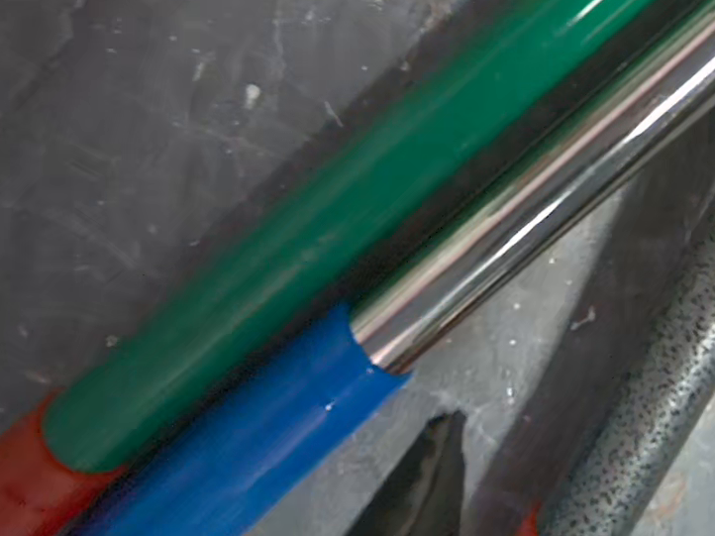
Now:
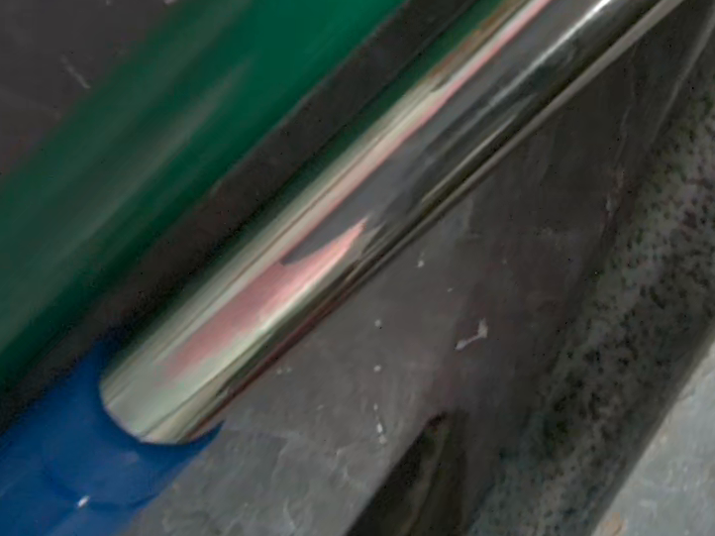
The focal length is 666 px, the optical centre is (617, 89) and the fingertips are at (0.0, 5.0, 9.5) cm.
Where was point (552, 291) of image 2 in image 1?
[642, 286]
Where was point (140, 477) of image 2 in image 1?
[367, 396]
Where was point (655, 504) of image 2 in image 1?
[710, 466]
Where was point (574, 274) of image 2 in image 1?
[660, 273]
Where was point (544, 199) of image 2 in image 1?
[640, 217]
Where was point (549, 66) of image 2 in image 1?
[648, 131]
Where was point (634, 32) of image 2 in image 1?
[707, 104]
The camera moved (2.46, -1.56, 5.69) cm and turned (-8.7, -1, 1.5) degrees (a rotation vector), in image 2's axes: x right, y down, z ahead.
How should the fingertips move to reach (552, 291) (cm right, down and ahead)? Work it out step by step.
Same point in image 1: (642, 286)
Lens distortion: small
Corrected for the turn = (642, 286) rotated by (8.7, 1, -1.5) degrees = (656, 179)
Disparity in y = 179 - 291 = -112 px
Pixels from centre = 179 - 89 = 90 px
Depth = (focal length * move down - pixels from centre * move ahead) / disparity = (666 * (-1.56) - 90 * 5.69) / (-112) = (-1038.96 - 512.1) / (-112) = -1551.06 / (-112) = 13.8 cm
Right of the camera: about -1.4 cm
Down from the camera: about 3.9 cm
From the fingertips = (right, down, depth) - fingertips = (-1.4, 3.9, 13.8) - (0.0, 5.0, 9.5) = (-1.4, -1.1, 4.3) cm
Between the fingers? no
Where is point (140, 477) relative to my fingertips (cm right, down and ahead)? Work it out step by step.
Same point in image 1: (367, 396)
Lens distortion: small
Corrected for the turn = (367, 396) rotated by (8.7, 1, -1.5) degrees = (400, 285)
Disparity in x = 400 - 140 = 260 px
Pixels from centre = 400 - 617 = -217 px
Depth = (focal length * move right - pixels from centre * move ahead) / disparity = (666 * 2.46 - (-217) * 5.69) / 260 = (1638.36 - (-1234.73)) / 260 = 2873.09 / 260 = 11.1 cm
Right of the camera: about -8.0 cm
Down from the camera: about 6.1 cm
From the fingertips = (right, down, depth) - fingertips = (-8.0, 6.1, 11.1) - (0.0, 5.0, 9.5) = (-8.0, 1.1, 1.6) cm
Between the fingers? no
